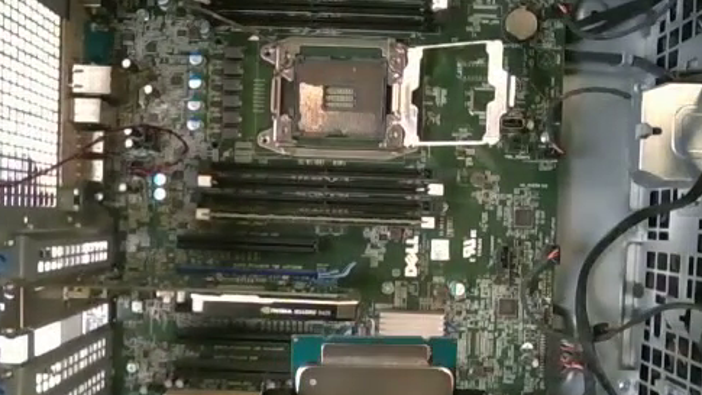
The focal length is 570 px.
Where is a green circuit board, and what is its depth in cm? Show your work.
Pixel: (442, 258)
Endpoints: (116, 197), (555, 197)
Size in pixels = 555 - 116 = 439 px
Physical size ≈ 28.5 cm
Depth = focal length * physical size / size in pixels = 570 * 28.5 / 439 = 37.0 cm
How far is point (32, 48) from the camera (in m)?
0.300
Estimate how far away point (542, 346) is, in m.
0.369
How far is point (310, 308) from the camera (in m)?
0.302
